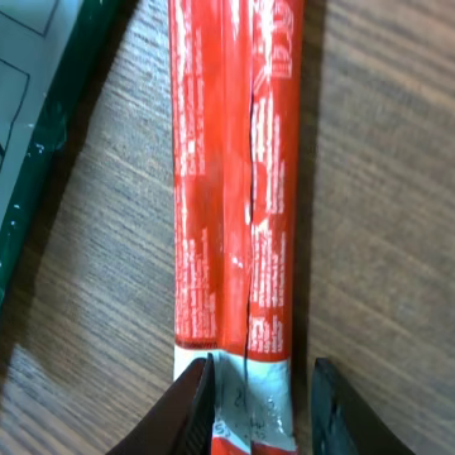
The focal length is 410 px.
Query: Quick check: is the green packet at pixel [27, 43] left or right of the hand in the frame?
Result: left
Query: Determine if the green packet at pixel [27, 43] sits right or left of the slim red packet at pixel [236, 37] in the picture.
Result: left
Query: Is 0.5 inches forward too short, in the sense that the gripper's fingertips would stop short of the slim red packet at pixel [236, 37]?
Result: yes
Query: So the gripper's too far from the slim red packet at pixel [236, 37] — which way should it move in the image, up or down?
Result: up
